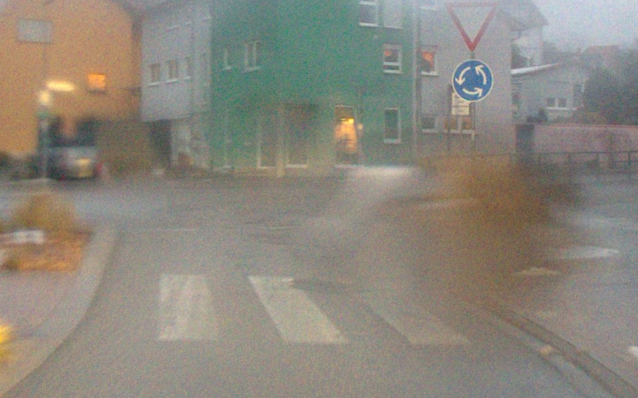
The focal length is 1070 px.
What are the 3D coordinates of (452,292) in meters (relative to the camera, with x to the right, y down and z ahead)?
(1.38, 0.92, 11.20)

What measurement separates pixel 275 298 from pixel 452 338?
2573 mm

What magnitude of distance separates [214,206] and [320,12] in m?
19.6

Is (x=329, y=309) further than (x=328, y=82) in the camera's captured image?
No

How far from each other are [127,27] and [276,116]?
18013 millimetres

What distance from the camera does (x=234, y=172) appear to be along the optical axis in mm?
44561

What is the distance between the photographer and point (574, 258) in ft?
42.3

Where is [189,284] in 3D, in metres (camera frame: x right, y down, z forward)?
(-1.37, 0.86, 11.33)

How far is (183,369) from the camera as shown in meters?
7.21

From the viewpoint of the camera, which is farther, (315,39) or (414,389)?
(315,39)

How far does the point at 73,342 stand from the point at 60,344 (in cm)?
20

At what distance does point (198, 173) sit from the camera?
45.2 metres

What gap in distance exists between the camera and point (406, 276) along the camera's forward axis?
12655 mm

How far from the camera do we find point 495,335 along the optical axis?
884cm

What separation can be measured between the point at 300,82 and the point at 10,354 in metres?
37.1

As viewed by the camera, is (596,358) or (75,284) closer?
(596,358)

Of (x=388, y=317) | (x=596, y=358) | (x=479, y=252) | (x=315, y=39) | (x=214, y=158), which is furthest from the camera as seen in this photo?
(x=214, y=158)

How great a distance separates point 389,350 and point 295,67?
117ft

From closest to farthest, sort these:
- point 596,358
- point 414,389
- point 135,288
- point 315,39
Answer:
point 414,389 → point 596,358 → point 135,288 → point 315,39

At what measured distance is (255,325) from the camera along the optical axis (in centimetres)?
896

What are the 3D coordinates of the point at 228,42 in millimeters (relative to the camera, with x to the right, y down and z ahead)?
(-3978, -6562, 46510)

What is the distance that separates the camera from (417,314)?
31.8ft

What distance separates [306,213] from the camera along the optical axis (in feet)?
77.9
